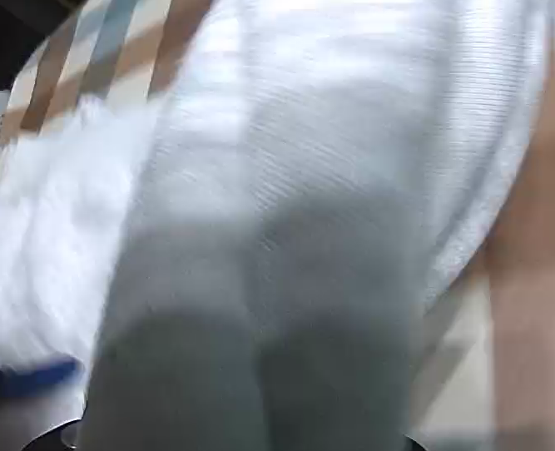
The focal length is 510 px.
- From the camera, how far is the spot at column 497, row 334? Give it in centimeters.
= 22.5
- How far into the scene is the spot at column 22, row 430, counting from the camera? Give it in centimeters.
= 19.0
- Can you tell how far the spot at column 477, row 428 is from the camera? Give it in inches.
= 8.3
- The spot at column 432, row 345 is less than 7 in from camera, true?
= no
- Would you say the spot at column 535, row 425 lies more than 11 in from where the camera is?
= no
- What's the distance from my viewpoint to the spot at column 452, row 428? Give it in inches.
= 8.5
